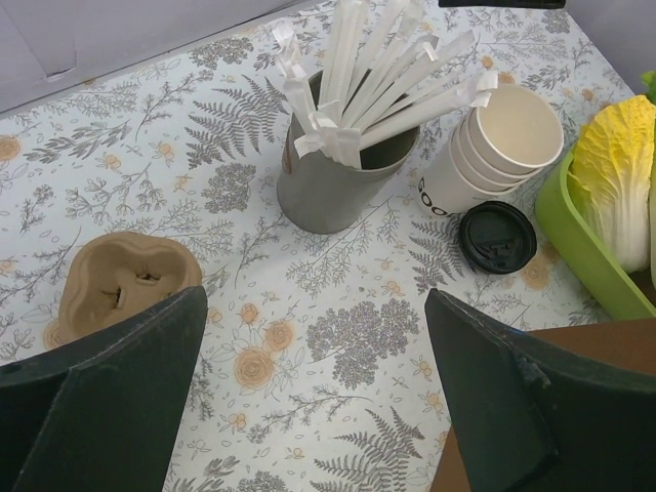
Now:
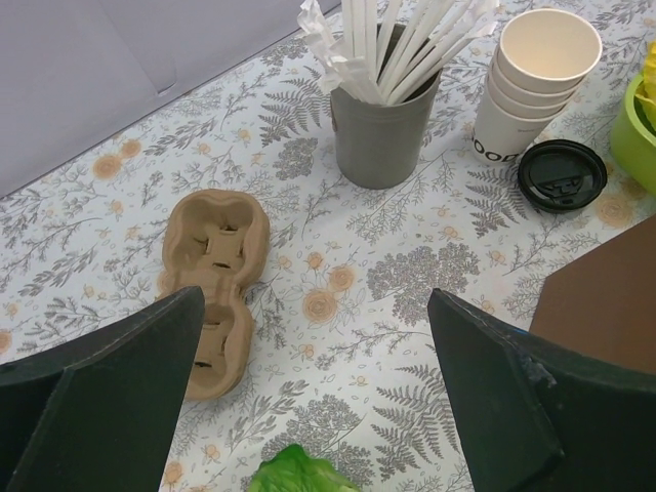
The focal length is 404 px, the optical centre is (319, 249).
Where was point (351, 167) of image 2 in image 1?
[295, 208]
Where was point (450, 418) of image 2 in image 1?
[387, 487]
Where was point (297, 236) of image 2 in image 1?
[229, 283]
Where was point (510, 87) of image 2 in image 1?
[479, 161]
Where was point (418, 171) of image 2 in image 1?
[363, 217]
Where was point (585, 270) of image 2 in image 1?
hidden
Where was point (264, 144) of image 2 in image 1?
[192, 165]
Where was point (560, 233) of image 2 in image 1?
[490, 292]
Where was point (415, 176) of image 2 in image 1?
[360, 223]
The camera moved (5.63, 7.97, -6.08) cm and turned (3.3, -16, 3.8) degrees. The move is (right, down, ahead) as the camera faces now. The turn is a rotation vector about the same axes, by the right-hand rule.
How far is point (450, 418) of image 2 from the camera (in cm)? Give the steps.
Match in image 1: (387, 487)
Lens distortion: small
Without the rotation = (387, 487) rotated by (-3.3, 16, -3.8) degrees = (537, 536)
Parallax in y = 536 - 418 = 118 px
Pixels from centre = 536 - 249 = 287 px
Depth = (focal length * move down - pixels from centre * move ahead) / parallax = (404 * 7.97 - 287 * (-6.08)) / 118 = (3219.88 - (-1744.96)) / 118 = 4964.84 / 118 = 42.1 cm
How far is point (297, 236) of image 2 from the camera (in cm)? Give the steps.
Match in image 1: (229, 283)
Lens distortion: small
Without the rotation = (229, 283) rotated by (-3.3, 16, -3.8) degrees = (346, 308)
Parallax in y = 308 - 236 = 72 px
Pixels from centre = 308 - 249 = 59 px
Depth = (focal length * move down - pixels from centre * move ahead) / parallax = (404 * 7.97 - 59 * (-6.08)) / 72 = (3219.88 - (-358.72)) / 72 = 3578.6 / 72 = 49.7 cm
